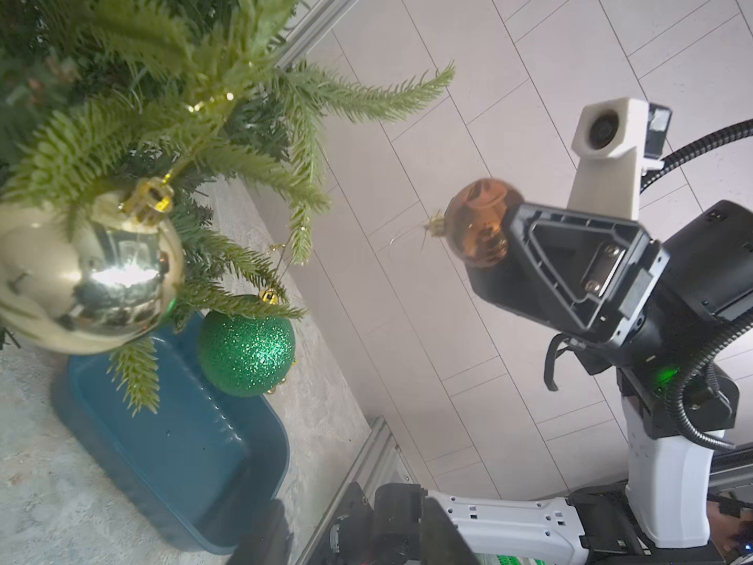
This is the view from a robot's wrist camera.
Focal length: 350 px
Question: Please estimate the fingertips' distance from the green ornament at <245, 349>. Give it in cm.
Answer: 11.4 cm.

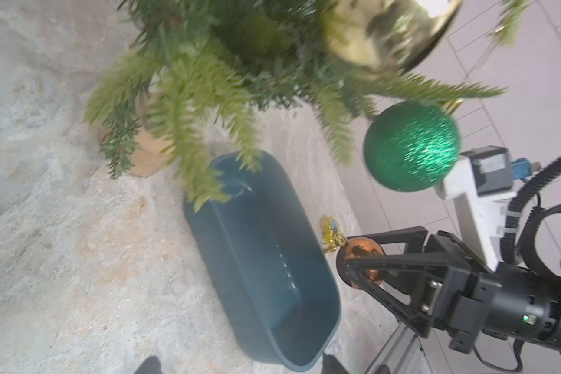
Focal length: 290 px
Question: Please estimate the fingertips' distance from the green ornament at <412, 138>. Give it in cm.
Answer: 15.8 cm.

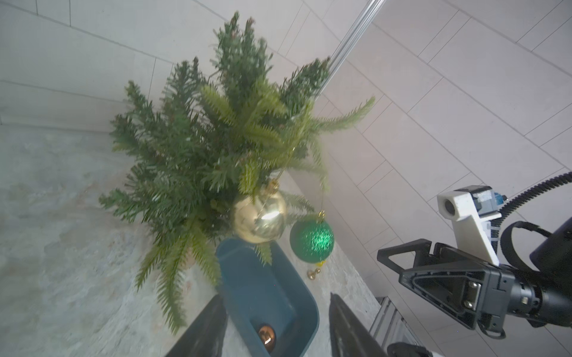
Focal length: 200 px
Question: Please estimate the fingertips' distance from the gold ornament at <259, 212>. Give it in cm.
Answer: 10.0 cm.

